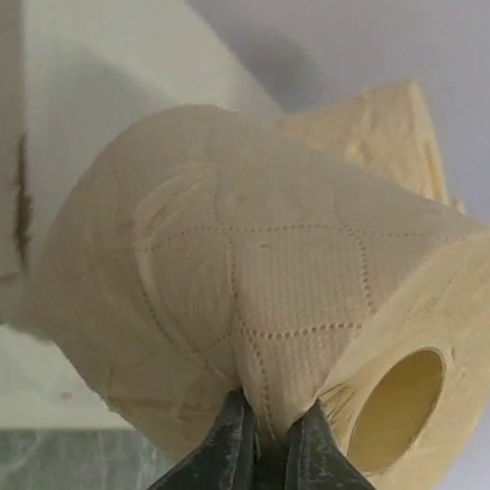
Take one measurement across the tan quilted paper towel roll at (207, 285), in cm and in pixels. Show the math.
Actual size ≈ 14.1 cm
Opposite edges: (55, 218), (482, 408)
Size in the image = √((482 - 55)² + (408 - 218)²) = 467 px
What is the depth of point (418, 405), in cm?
18.9
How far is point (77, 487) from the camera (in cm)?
67.9
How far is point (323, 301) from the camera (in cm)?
12.9
